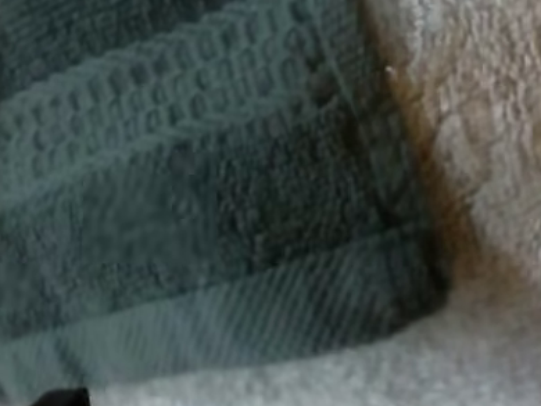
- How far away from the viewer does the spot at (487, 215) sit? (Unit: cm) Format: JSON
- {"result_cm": 14.7}
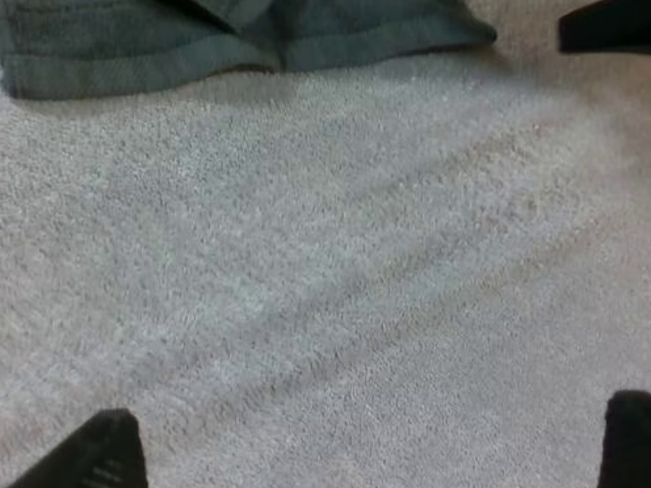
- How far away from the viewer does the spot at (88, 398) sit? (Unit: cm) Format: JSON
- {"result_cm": 31.2}
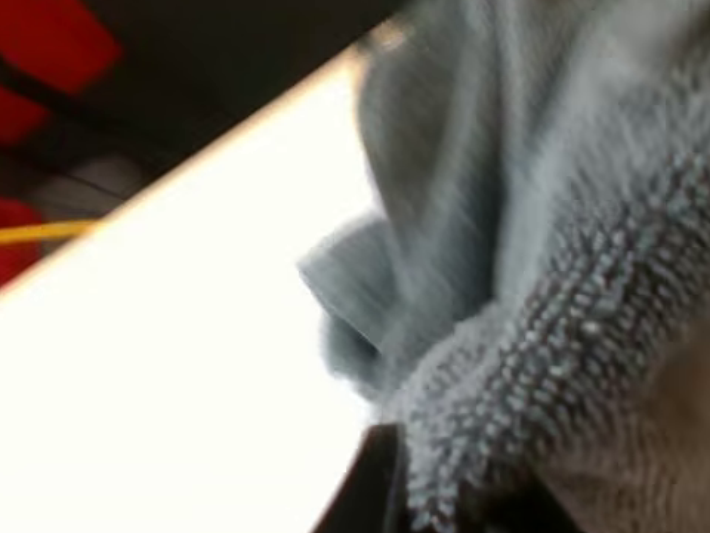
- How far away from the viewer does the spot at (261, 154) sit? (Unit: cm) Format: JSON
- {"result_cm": 43.9}
